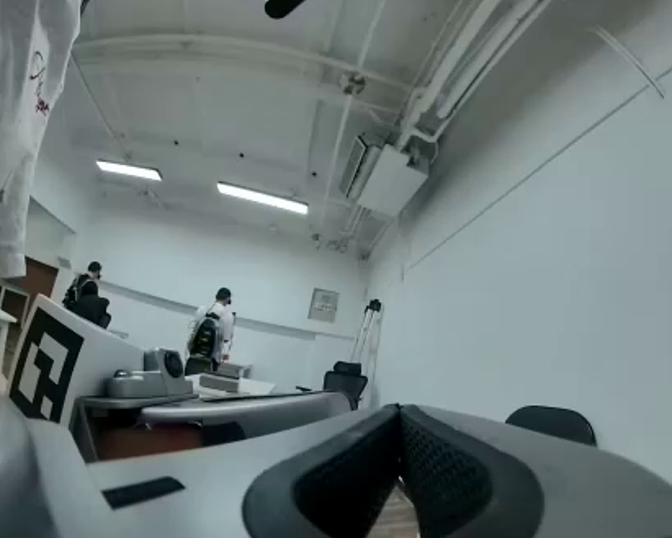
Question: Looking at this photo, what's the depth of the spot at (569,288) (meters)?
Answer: roughly 0.756 m

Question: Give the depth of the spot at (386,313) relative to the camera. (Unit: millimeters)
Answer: roughly 3211 mm

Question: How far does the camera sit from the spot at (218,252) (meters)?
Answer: roughly 4.669 m

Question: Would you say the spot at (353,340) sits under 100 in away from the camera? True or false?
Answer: false

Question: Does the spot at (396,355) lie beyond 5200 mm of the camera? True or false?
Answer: false

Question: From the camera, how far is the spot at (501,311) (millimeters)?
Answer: roughly 1175 mm

